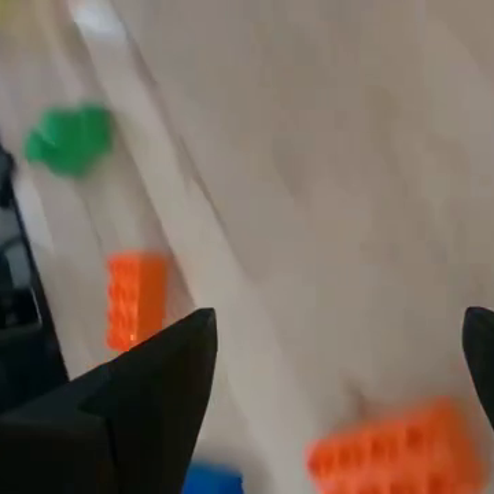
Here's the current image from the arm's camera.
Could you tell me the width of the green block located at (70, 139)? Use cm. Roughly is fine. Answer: approx. 6 centimetres
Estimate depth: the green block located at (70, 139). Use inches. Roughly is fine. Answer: approx. 12 inches
